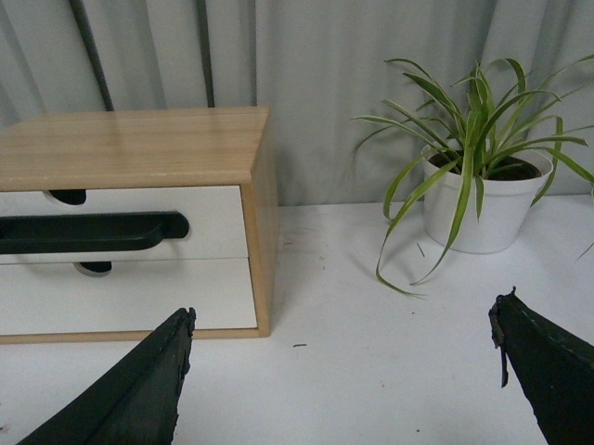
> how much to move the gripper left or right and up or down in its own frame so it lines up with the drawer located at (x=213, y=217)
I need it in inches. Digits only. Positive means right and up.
-3.4, -3.7
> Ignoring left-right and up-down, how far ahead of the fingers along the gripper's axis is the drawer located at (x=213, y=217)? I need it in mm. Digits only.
226
